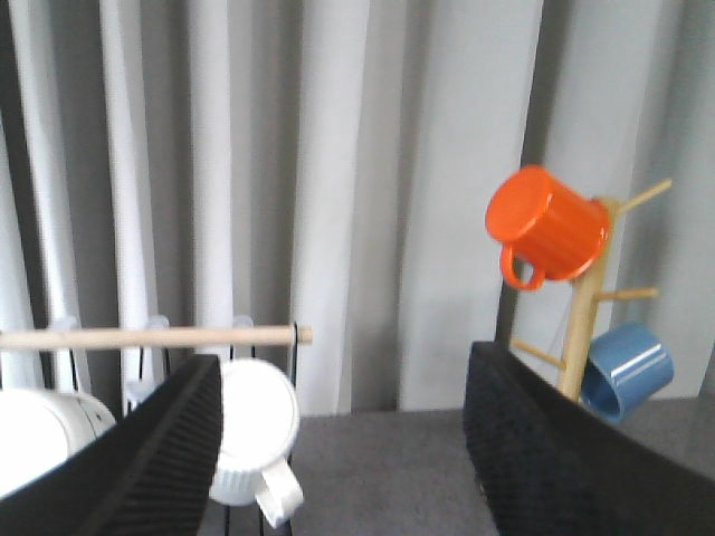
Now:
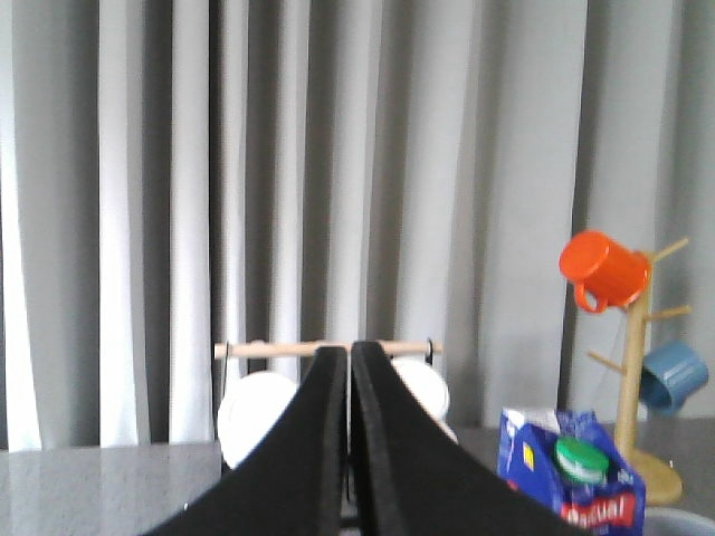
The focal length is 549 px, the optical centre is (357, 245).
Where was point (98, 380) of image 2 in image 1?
out of view
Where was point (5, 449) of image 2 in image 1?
out of view
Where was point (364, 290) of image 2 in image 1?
[238, 240]
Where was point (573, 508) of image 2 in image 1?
out of view
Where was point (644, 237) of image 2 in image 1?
[618, 175]
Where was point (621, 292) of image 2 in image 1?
[566, 260]
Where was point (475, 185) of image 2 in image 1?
[397, 99]
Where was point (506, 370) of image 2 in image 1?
[429, 338]
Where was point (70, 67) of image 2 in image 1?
out of view
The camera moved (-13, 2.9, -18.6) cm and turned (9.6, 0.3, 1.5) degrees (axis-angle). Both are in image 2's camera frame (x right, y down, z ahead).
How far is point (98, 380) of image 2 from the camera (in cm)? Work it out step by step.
Same point in image 1: out of view, so can't triangulate
Estimated depth ≈ 72.4 cm
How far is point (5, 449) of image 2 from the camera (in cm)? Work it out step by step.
Same point in image 1: out of view, so can't triangulate
Estimated depth ≈ 69.1 cm
